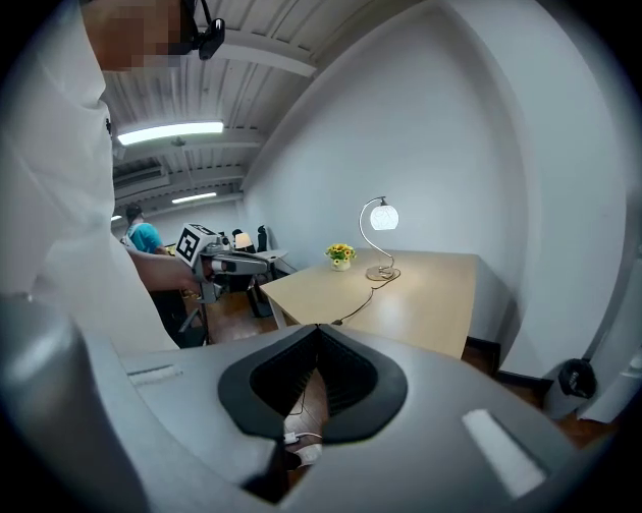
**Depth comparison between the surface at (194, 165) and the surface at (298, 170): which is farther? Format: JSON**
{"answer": "surface at (194, 165)"}

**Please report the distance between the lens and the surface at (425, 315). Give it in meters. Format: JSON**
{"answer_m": 0.42}

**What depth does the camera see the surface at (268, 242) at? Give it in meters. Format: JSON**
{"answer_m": 3.52}

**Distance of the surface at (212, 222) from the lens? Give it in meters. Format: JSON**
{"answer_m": 4.53}

